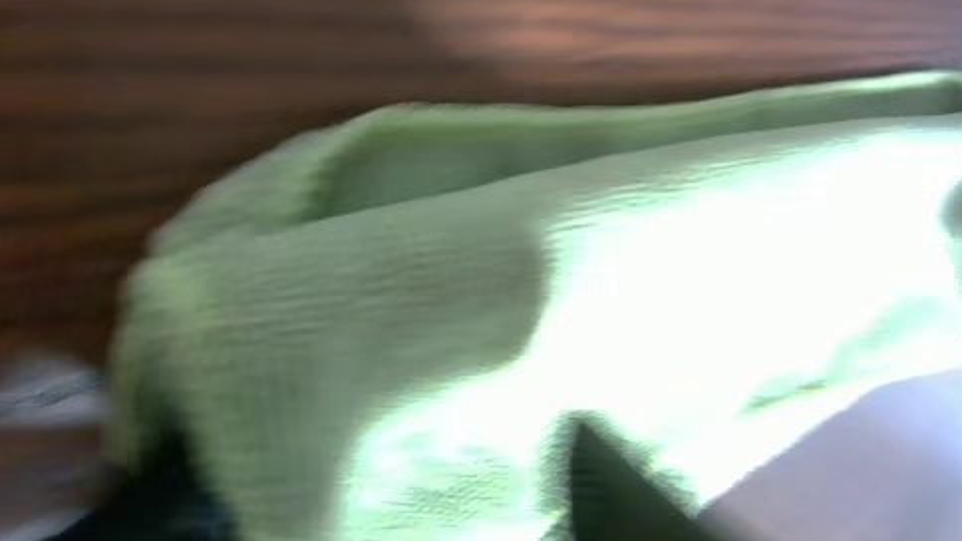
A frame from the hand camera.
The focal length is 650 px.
is it lined up with the cloth seen at 472,277 within 1 centimeter or not
no
How far ahead along the tool axis is the cloth seen at 472,277 from the TCP? Roughly is fine. Tell me briefly.
Approx. 1 centimeter.
